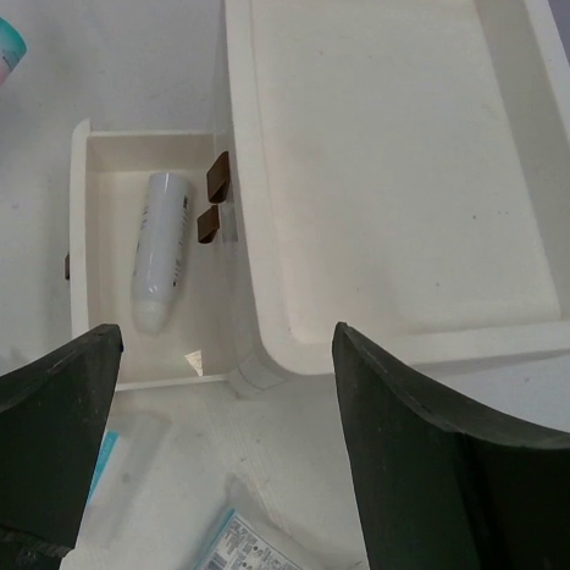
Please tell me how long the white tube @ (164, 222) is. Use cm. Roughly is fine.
Around 16 cm long.
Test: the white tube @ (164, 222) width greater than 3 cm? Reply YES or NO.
YES
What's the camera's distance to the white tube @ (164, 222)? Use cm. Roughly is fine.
It's roughly 46 cm from the lens.
